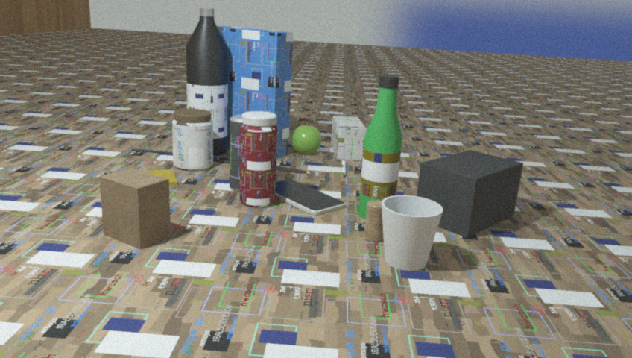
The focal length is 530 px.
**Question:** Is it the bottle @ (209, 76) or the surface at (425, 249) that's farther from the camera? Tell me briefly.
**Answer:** It would be the bottle @ (209, 76).

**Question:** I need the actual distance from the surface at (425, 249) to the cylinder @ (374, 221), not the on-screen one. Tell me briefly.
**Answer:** Straight line: 10.2 centimeters.

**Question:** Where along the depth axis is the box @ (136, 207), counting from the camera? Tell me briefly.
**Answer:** Approximately 70.6 centimeters.

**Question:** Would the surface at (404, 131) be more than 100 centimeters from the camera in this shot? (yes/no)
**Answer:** Yes

